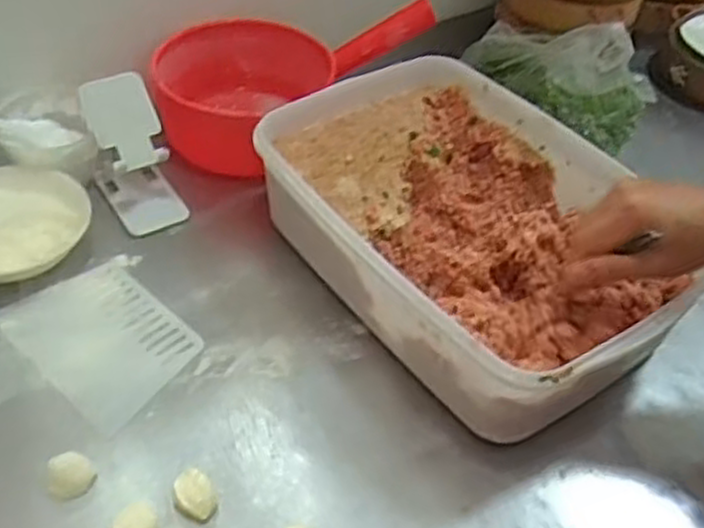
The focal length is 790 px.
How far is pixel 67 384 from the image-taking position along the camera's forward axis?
0.63 metres

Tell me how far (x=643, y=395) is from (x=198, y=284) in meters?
0.40

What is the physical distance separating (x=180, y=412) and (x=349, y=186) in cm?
24.8

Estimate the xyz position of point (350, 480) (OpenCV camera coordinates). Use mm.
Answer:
(-1, 162, 592)

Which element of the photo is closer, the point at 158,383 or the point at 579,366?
the point at 579,366

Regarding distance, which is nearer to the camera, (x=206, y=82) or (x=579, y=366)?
(x=579, y=366)

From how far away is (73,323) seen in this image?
26.40 inches

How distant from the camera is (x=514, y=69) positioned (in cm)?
93.5

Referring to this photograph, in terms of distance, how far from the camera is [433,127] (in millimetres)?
820

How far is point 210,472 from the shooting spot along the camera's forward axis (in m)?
0.59

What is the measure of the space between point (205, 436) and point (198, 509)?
0.07m

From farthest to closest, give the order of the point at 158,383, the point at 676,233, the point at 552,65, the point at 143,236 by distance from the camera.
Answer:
1. the point at 552,65
2. the point at 143,236
3. the point at 158,383
4. the point at 676,233

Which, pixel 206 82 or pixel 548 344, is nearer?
pixel 548 344

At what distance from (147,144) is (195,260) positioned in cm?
12.4

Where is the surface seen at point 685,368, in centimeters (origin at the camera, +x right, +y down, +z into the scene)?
(29.1, 9.1, 70.5)

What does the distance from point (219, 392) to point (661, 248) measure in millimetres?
352

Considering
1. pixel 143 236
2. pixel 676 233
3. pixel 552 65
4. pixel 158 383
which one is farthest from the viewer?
pixel 552 65

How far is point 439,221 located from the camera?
769 millimetres

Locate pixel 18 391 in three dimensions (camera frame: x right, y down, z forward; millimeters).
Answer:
(-267, 102, 620)

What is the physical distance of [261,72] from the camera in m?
0.93

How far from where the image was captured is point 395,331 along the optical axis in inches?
25.45

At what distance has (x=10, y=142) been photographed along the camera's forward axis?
2.522 feet

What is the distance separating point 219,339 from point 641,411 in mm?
361
